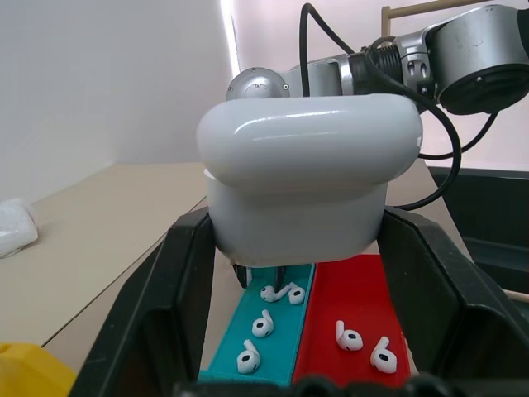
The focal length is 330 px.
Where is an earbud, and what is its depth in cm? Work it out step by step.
Pixel: (348, 338)
Endpoints: (336, 335), (360, 335)
Apparent size = 360 - 336 = 24 px
Physical size ~ 1.8 cm
Distance from the camera = focal length * physical size / apparent size = 330 * 1.8 / 24 = 24.8 cm
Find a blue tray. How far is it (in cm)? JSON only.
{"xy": [278, 347], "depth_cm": 24.4}
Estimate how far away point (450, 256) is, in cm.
6.7
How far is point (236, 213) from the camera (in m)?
0.087
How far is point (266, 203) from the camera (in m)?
0.086
